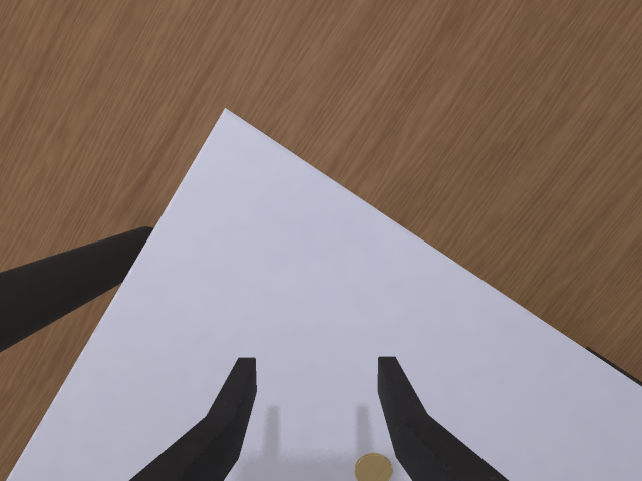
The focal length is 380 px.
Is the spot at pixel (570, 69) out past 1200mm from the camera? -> no
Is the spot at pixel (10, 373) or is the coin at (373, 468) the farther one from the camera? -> The spot at pixel (10, 373), by depth.
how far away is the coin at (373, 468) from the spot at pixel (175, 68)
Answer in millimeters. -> Roughly 848mm.
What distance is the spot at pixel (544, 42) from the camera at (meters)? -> 0.813m from the camera.
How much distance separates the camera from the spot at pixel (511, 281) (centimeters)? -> The depth is 90.9cm.
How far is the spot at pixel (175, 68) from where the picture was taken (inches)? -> The camera is 32.1in from the spot at pixel (175, 68).
